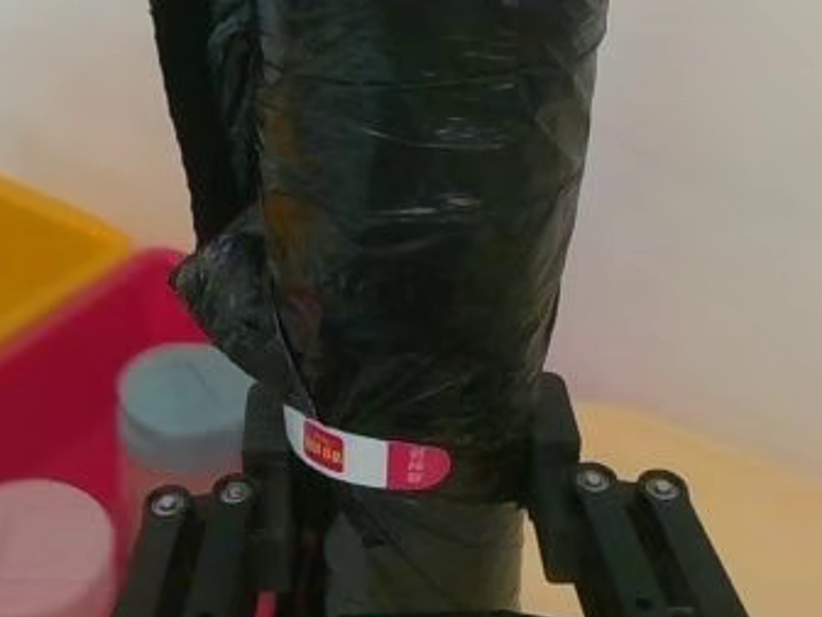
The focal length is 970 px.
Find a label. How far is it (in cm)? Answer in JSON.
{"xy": [353, 459], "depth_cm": 14.3}
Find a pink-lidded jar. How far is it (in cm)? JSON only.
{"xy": [23, 557], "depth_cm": 29.3}
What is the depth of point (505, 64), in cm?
11.4
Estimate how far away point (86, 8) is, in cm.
53.0
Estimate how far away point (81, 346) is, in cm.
42.7
